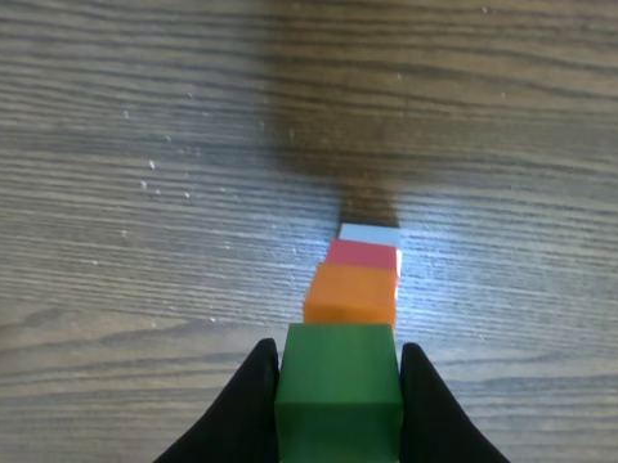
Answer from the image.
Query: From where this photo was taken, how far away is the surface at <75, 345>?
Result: 23.6 centimetres.
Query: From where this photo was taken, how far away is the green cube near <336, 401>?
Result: 7.6 centimetres.
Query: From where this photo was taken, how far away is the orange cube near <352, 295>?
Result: 12.1 centimetres.
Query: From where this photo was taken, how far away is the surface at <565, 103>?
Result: 15.7 centimetres.
